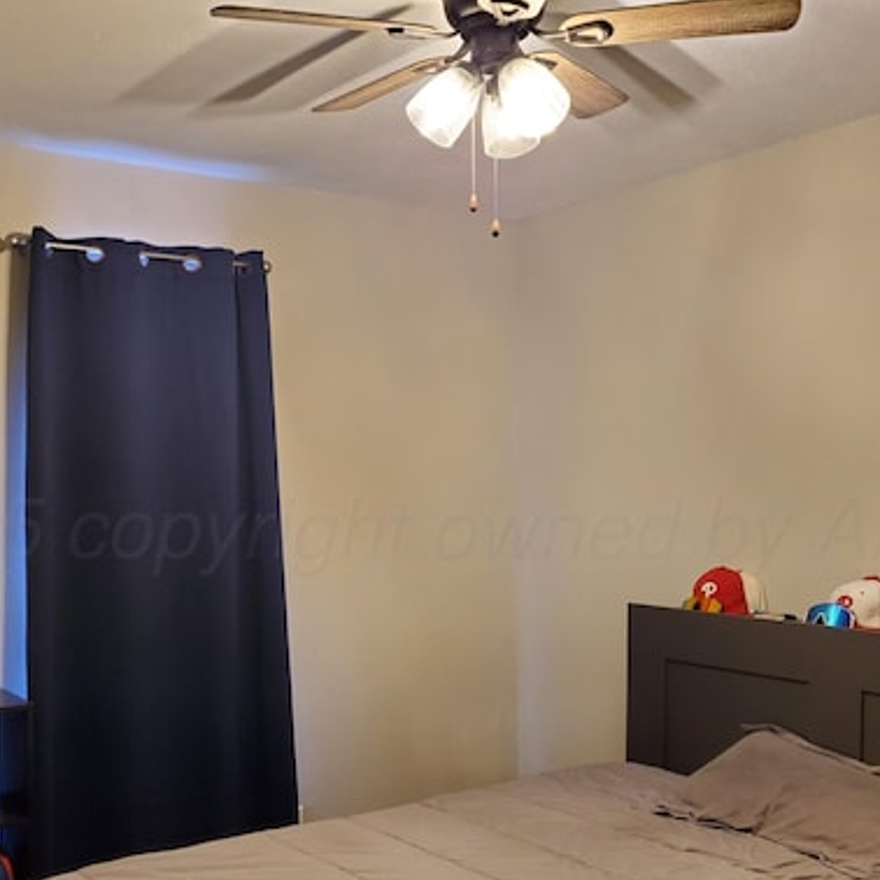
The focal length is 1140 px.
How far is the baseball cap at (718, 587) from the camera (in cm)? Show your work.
Edges: (684, 599), (764, 605)
Real size ≈ 24.2 cm
Apparent size = sqrt((764 - 684)^2 + (605 - 599)^2) = 80 px
Distance = focal length * real size / apparent size = 1140 * 24.2 / 80 = 344.9 cm
